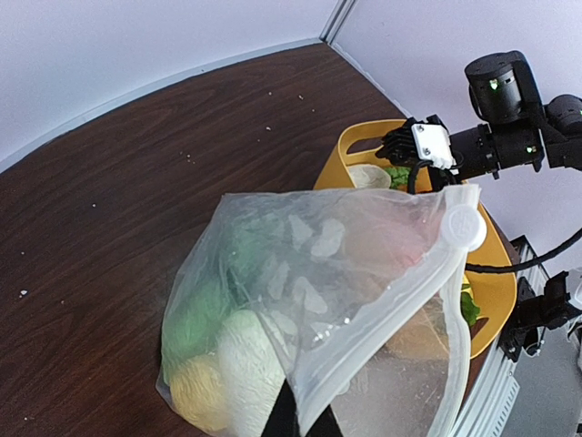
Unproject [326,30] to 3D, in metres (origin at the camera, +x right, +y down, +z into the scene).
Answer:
(0.070, -0.488, 0.651)

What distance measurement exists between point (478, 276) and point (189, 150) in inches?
18.38

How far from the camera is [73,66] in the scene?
29.3 centimetres

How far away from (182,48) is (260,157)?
9.28 inches

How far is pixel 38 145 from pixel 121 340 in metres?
0.299

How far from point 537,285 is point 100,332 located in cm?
85.6

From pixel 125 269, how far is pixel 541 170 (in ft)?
2.537

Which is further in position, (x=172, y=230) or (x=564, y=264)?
(x=564, y=264)

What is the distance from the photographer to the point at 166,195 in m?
0.360

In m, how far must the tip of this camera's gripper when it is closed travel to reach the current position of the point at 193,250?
0.274

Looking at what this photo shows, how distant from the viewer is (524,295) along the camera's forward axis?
523mm

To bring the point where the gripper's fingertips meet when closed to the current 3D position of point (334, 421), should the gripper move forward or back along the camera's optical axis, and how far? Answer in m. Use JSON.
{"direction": "back", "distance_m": 0.028}

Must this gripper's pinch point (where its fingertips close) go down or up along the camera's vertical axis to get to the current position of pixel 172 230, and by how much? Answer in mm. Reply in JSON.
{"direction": "up", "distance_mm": 50}

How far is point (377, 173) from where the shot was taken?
379 millimetres

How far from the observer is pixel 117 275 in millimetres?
301

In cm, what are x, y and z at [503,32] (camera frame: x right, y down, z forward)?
(39.9, -38.0, 42.1)

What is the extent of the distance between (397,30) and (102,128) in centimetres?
62.0

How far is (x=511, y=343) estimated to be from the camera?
17.87 inches

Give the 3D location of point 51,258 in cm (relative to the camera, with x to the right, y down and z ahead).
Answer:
(-28.7, 3.5, 27.6)

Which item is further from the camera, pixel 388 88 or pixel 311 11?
pixel 388 88

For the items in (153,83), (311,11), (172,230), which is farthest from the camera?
(311,11)

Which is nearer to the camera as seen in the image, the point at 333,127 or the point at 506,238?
the point at 333,127

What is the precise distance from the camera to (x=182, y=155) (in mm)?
391

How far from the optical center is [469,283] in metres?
0.424

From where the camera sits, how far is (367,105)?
58.8 centimetres

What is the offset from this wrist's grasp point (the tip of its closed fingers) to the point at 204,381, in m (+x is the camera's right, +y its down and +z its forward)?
(-0.077, 0.071, 0.125)

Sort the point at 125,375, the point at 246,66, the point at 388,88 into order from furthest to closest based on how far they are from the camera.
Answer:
1. the point at 388,88
2. the point at 246,66
3. the point at 125,375
